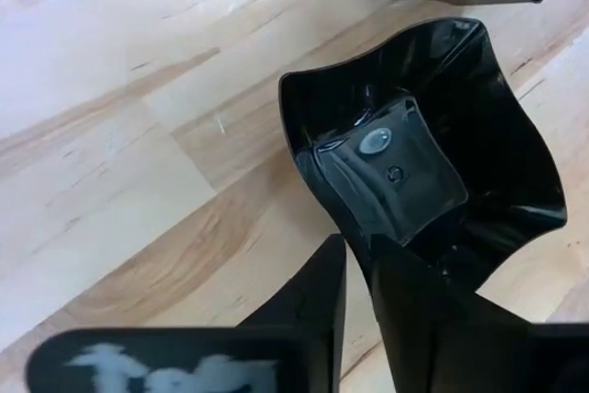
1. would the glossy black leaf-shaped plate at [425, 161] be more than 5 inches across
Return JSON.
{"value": false}
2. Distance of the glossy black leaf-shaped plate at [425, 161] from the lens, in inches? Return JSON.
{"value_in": 5.7}
